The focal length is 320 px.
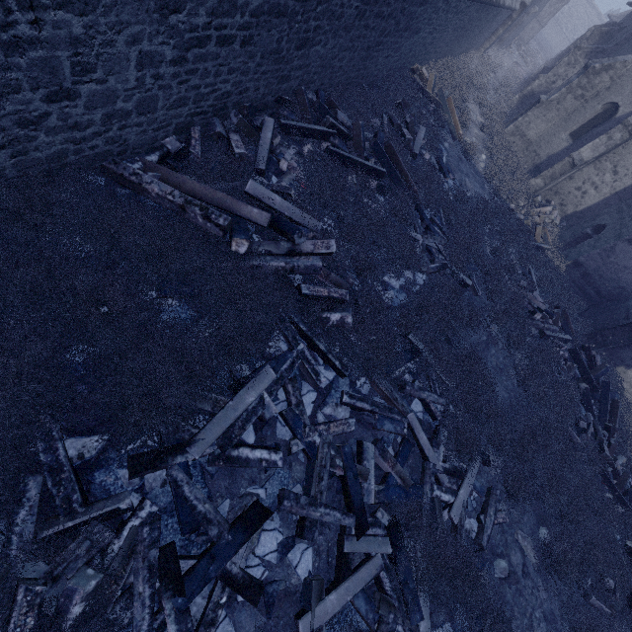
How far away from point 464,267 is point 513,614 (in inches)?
284

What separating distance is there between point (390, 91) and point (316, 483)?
440 inches

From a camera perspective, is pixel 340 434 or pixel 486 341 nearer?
pixel 340 434

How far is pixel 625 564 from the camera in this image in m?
7.14

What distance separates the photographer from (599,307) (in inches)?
527

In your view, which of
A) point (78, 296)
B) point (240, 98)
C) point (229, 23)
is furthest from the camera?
point (240, 98)

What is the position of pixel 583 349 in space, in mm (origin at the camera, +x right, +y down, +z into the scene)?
(9193, 1138, 10875)

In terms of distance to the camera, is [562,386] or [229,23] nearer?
[229,23]

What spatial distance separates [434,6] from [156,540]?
42.4 ft

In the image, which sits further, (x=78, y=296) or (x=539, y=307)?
(x=539, y=307)

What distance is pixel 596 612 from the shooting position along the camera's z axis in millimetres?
5984

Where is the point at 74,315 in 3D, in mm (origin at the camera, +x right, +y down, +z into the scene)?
(-2492, -5, 3262)

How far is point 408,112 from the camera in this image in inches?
416

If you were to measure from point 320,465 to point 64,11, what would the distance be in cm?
524

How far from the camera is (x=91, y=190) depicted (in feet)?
12.7

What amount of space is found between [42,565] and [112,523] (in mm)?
549

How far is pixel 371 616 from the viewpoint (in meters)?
3.99

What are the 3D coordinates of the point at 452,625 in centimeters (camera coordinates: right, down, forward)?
(202, 456, 466)

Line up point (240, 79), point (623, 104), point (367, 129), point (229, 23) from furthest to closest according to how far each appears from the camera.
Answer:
point (623, 104) → point (367, 129) → point (240, 79) → point (229, 23)

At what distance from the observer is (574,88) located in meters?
14.4

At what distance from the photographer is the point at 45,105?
3049 millimetres

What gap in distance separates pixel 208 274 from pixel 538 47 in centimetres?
7580

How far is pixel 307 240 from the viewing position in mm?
5234
